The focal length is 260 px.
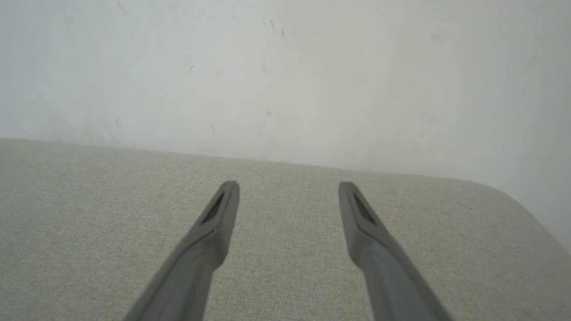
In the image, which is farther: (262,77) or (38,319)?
(262,77)

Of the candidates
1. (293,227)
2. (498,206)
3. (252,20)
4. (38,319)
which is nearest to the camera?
(38,319)

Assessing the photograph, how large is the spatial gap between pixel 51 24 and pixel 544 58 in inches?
36.07

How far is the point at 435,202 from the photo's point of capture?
0.390 m

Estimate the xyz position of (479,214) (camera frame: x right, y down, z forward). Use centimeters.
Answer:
(28.3, 7.8, 36.7)

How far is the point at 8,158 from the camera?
43.7 centimetres

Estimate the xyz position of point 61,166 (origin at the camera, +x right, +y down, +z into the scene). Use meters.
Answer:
(-0.360, 0.009, 0.420)

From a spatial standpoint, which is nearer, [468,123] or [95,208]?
[95,208]

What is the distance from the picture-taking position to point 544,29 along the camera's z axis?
0.410 metres

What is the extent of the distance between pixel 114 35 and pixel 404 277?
2.095 feet

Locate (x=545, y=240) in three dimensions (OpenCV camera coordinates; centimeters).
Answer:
(34.2, 10.4, 31.8)

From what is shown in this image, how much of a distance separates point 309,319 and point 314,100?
39.8 centimetres

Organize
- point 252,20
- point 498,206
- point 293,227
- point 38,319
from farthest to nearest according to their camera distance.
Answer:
point 252,20 → point 498,206 → point 293,227 → point 38,319

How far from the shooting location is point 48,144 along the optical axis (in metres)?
0.499

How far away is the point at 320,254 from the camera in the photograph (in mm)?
280

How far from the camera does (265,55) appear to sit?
1.622ft

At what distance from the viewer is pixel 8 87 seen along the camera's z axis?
0.613 m

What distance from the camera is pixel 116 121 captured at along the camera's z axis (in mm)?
614

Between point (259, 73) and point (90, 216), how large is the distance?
0.358m

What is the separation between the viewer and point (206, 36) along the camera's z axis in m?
0.493

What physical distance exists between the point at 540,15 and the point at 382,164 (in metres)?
0.352

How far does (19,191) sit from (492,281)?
1.952ft

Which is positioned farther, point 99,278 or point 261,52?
point 261,52
